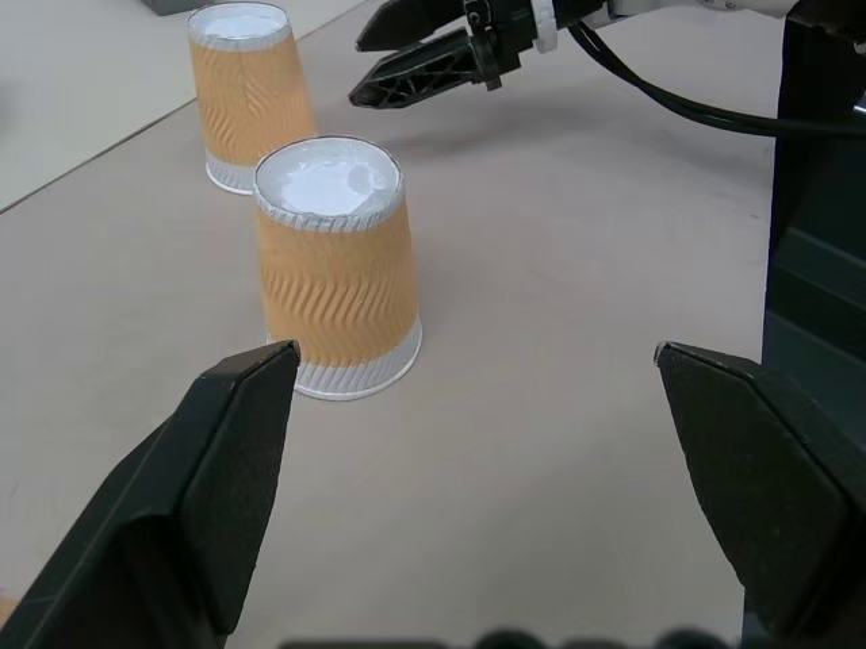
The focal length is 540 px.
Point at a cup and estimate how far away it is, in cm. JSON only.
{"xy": [332, 217], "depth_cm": 17.1}
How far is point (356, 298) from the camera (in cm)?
19.3
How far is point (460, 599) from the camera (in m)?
0.176
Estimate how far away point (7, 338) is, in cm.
23.9
